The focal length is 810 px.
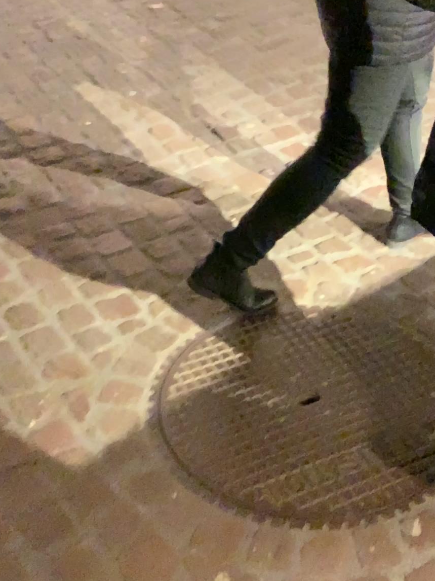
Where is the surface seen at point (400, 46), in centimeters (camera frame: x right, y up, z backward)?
(37, 49, -163)

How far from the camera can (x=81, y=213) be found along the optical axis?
2493 mm

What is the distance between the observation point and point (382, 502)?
1.60 metres

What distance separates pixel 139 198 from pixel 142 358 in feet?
2.49

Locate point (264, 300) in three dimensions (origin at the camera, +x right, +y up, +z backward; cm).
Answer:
(12, -3, -214)

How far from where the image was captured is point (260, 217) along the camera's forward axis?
6.28 ft

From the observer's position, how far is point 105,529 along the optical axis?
156cm

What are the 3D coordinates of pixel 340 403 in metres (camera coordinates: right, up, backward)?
(0.28, -0.26, -1.83)

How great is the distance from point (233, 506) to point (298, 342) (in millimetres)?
537

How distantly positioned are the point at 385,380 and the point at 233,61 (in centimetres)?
192

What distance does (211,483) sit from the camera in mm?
1650

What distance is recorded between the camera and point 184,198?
2.59m

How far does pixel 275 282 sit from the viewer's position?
222 cm

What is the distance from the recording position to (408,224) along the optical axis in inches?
88.7

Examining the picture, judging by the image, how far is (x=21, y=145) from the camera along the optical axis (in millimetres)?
2812

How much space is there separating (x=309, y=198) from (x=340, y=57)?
0.34 meters
